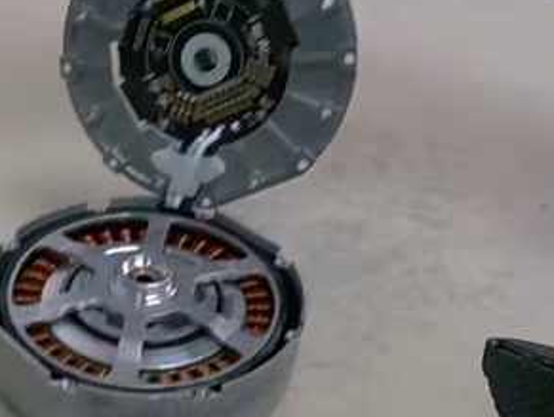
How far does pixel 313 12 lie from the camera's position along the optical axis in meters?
0.227

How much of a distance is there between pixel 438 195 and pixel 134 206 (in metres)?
0.157

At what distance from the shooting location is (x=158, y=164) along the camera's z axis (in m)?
0.251

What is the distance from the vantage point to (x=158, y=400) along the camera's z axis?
18.1cm

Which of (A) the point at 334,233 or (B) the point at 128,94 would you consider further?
(A) the point at 334,233

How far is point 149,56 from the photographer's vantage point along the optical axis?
0.238 m

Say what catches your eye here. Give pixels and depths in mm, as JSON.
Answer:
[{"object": "lid", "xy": [208, 50], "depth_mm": 237}, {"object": "motor housing", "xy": [143, 339], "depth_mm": 198}, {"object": "spoked rotor", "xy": [149, 286], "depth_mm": 214}]

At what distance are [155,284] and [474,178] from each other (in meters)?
0.200

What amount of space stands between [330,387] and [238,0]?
0.119 m

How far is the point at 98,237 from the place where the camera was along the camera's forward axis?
232 millimetres

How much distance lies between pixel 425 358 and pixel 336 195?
103mm

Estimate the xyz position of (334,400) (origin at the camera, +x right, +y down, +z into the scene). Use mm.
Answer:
(17, 58, 227)

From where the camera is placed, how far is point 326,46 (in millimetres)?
231

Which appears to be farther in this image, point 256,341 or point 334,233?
point 334,233

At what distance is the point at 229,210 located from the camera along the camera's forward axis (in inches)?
12.15

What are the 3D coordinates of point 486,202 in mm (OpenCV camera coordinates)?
(89, -1, 348)

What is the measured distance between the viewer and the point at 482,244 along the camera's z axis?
12.48 inches

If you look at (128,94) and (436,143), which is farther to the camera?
(436,143)
